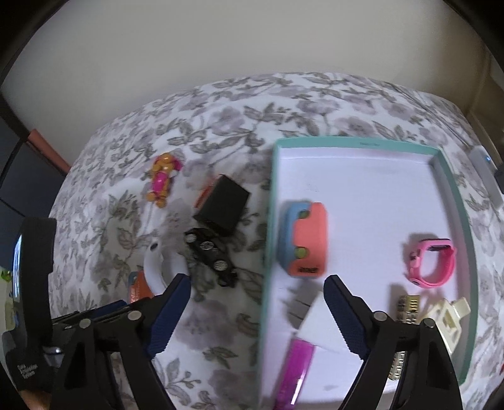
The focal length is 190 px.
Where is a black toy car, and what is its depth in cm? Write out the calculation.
Position in the image: (212, 255)
Edges: (204, 264), (225, 245)
Apparent size = √((225 − 204)² + (264 − 245)²) = 28 px
Actual size ≈ 2.7 cm
Depth = focal length × actual size ÷ apparent size = 190 × 2.7 ÷ 28 = 18.3 cm
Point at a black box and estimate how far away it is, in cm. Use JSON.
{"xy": [222, 205], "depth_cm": 18.5}
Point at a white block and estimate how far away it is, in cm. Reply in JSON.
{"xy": [318, 328], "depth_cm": 12.6}
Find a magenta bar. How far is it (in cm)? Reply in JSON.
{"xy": [294, 369], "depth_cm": 13.1}
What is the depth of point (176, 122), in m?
0.341
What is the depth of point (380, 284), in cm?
14.8
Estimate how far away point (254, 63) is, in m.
0.336
